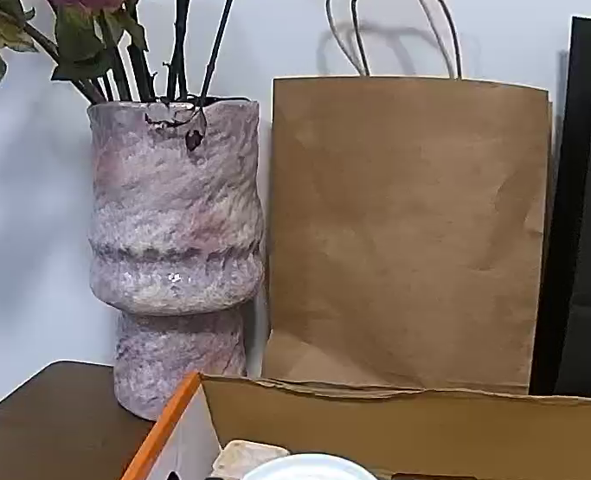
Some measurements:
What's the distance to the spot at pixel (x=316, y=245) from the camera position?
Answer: 48.3 centimetres
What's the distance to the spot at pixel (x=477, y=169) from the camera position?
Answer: 44.0 centimetres
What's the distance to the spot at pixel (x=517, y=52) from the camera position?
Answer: 47.5 centimetres
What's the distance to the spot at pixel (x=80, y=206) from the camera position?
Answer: 58.4 centimetres
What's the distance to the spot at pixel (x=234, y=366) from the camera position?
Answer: 49.7 centimetres
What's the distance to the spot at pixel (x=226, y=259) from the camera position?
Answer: 45.3 centimetres
